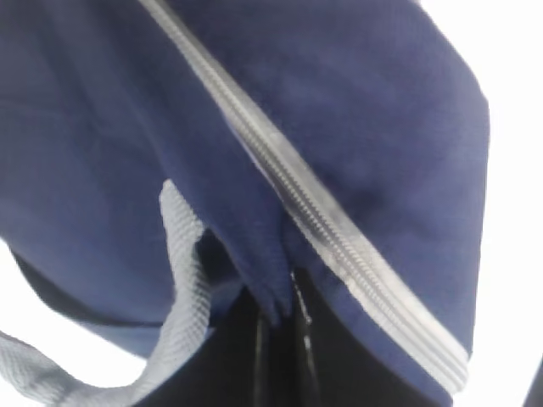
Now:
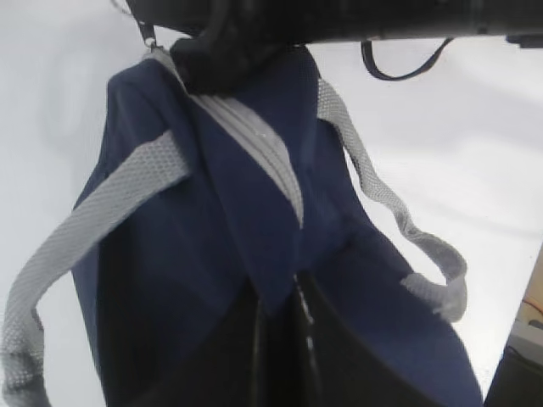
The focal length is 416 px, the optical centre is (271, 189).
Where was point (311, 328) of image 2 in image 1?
on the gripper
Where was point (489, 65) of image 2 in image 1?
out of view
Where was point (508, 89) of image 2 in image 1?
out of view
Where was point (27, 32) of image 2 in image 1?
out of view
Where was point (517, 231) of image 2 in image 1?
out of view
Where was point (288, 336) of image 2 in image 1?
on the gripper
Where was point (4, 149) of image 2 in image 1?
out of view
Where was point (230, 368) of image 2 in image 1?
on the gripper
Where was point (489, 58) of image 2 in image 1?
out of view
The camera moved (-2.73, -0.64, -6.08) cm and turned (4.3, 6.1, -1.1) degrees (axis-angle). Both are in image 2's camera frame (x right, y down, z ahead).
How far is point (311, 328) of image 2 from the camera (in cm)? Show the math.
Match in image 1: it moves with the camera, so can't triangulate
Depth by eye ≈ 8.5 cm
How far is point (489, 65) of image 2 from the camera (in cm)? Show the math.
Match in image 1: out of view, so can't triangulate
Depth by eye ≈ 45.4 cm
